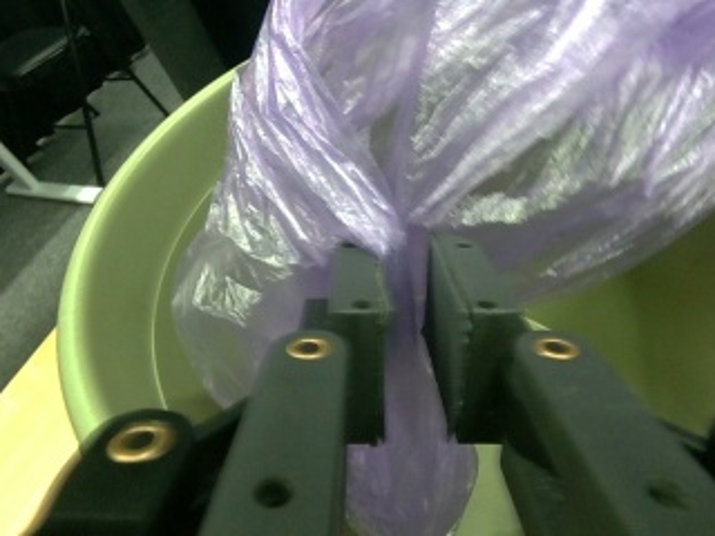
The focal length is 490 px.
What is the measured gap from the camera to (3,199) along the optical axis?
182.3 centimetres

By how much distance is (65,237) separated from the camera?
1589 mm

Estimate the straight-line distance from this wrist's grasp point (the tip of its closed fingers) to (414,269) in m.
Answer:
0.007

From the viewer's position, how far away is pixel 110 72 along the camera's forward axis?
193.7 cm

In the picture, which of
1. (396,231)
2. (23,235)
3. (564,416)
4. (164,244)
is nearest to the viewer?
(564,416)

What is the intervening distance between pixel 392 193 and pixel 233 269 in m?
0.050

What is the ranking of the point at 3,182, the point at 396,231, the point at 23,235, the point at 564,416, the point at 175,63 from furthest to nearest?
the point at 3,182 → the point at 23,235 → the point at 175,63 → the point at 396,231 → the point at 564,416

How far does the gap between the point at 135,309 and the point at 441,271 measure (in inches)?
4.09

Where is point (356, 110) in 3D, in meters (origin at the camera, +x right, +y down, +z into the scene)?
(0.000, -0.045, 0.137)

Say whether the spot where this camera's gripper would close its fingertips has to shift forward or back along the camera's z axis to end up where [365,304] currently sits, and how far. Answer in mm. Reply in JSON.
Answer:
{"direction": "back", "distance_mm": 27}

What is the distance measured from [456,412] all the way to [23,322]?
1.623 m

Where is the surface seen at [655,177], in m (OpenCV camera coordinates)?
(0.073, -0.022, 0.116)

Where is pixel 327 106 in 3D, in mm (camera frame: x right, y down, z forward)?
(-8, -44, 131)

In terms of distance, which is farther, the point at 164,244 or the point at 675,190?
the point at 164,244

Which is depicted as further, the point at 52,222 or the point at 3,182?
the point at 3,182

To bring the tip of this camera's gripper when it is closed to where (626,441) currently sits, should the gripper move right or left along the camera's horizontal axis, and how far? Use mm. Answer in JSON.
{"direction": "right", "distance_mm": 19}

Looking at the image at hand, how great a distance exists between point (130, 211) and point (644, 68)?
0.161 m

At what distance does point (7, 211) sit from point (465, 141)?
2.117 meters

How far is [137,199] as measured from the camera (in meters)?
0.166

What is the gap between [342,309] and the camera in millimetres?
83

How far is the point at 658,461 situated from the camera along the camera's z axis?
2.01 inches

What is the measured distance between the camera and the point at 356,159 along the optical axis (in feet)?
0.401

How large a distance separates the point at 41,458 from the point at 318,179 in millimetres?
334

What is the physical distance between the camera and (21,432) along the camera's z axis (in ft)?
1.156

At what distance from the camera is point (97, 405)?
4.28 inches

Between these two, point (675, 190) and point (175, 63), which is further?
point (175, 63)

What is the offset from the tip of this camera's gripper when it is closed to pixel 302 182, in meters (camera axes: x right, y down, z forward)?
(-0.026, -0.029, 0.015)
